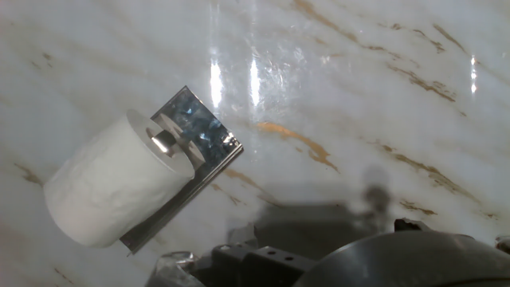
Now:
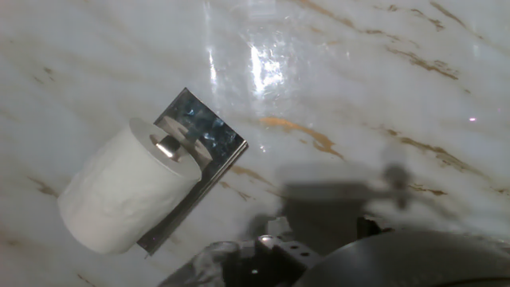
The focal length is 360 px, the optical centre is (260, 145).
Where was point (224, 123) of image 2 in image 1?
[221, 125]
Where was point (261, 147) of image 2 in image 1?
[256, 152]
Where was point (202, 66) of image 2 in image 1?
[202, 66]
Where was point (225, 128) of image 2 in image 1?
[221, 130]
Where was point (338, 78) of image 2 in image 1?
[338, 90]
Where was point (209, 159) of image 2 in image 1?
[202, 160]
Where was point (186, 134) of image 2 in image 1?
[181, 133]
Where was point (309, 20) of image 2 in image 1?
[314, 31]
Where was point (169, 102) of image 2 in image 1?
[167, 99]
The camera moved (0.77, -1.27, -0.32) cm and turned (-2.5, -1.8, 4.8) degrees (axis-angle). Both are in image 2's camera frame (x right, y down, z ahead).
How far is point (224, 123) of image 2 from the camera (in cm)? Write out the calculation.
Match in image 1: (221, 125)
Lens distortion: small
Corrected for the turn = (221, 125) rotated by (2.5, 1.8, -4.8) degrees = (230, 112)
Disparity in y = 112 - 123 = -11 px
Pixels from centre = 112 - 145 = -33 px
Depth = (focal length * move down - pixels from centre * move ahead) / disparity = (360 * (-1.27) - (-33) * (-0.32)) / (-11) = (-457.2 - 10.56) / (-11) = -467.76 / (-11) = 42.5 cm
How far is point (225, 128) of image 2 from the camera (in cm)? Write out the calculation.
Match in image 1: (221, 130)
Lens distortion: small
Corrected for the turn = (221, 130) rotated by (2.5, 1.8, -4.8) degrees = (231, 117)
Disparity in y = 117 - 128 = -11 px
Pixels from centre = 117 - 145 = -28 px
Depth = (focal length * move down - pixels from centre * move ahead) / disparity = (360 * (-1.27) - (-28) * (-0.32)) / (-11) = (-457.2 - 8.96) / (-11) = -466.16 / (-11) = 42.4 cm
